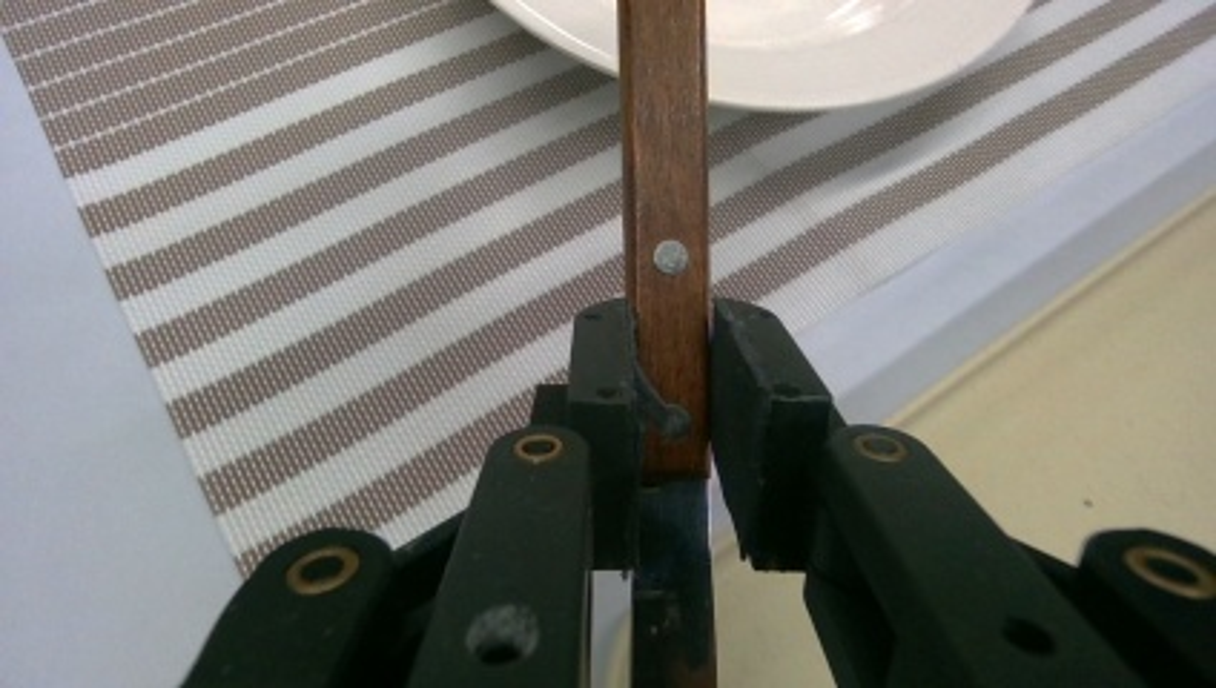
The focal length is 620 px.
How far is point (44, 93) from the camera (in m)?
0.192
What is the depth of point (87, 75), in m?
0.195
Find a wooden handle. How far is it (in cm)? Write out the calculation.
Position in the image: (669, 242)
Endpoints: (627, 241), (707, 239)
Span in pixels = sqrt((707 - 627)^2 + (241 - 239)^2) = 80 px
Physical span: about 1.2 cm
Depth = focal length * physical span / span in pixels = 620 * 1.2 / 80 = 9.3 cm
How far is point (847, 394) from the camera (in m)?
0.181
